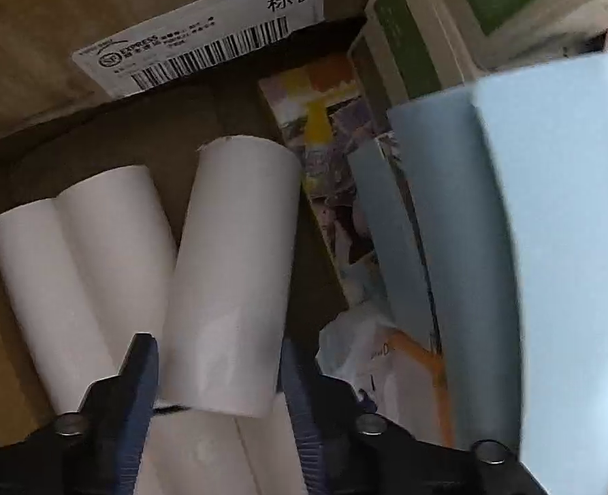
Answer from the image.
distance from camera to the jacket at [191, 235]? Not visible.
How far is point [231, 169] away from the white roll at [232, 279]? About 4.1 centimeters.
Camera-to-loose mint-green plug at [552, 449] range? No loose mint-green plug visible.
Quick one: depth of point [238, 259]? About 14.7 centimeters.
